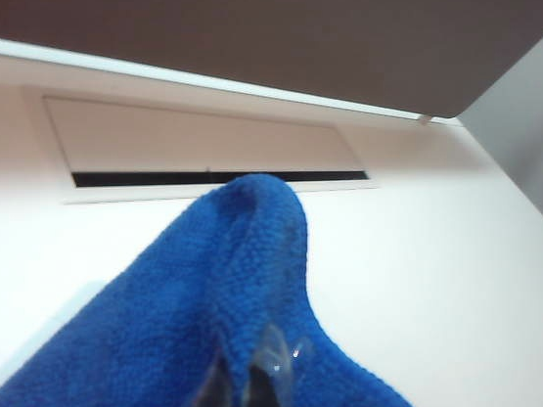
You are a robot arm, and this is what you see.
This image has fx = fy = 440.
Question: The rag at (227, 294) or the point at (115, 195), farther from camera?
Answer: the point at (115, 195)

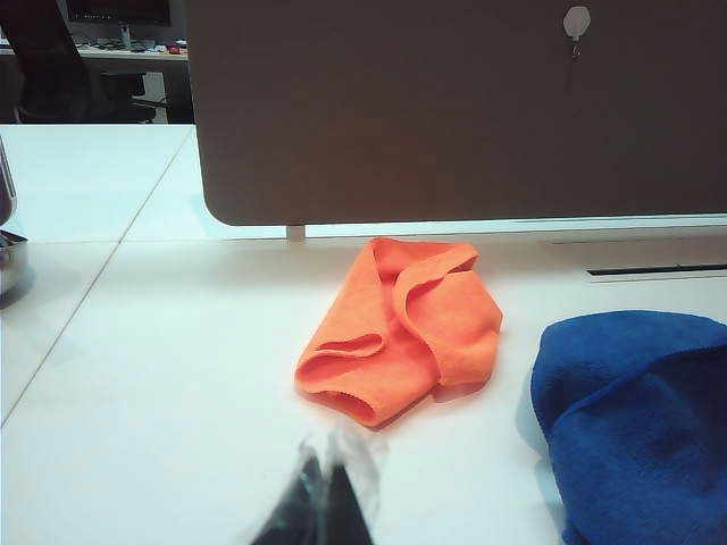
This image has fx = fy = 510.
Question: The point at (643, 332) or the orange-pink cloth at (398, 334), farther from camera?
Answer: the orange-pink cloth at (398, 334)

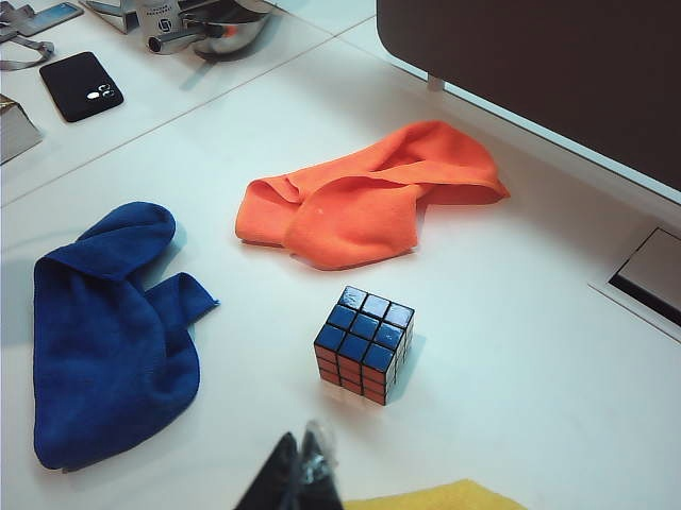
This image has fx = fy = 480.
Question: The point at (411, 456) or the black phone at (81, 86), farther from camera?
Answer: the black phone at (81, 86)

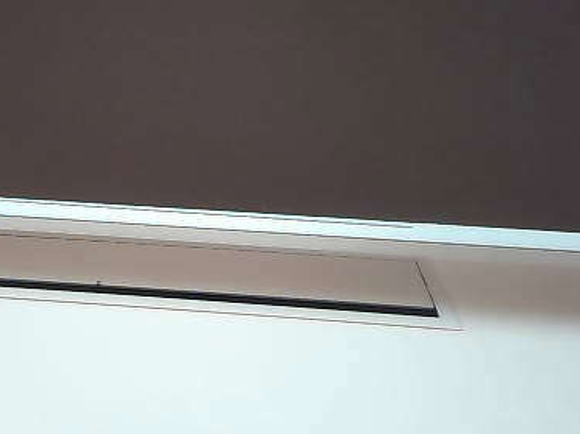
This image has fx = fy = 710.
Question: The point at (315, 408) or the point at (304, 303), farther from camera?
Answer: the point at (304, 303)

